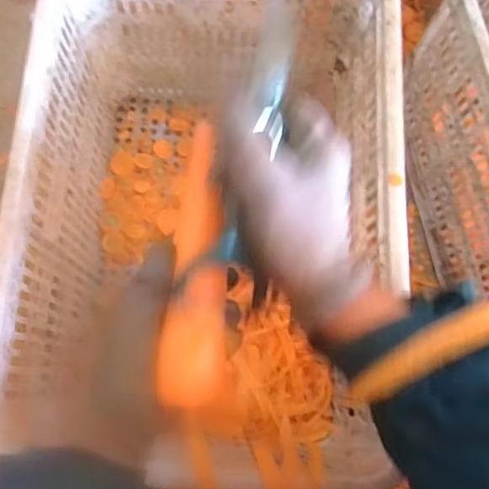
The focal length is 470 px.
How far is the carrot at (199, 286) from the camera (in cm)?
28.5
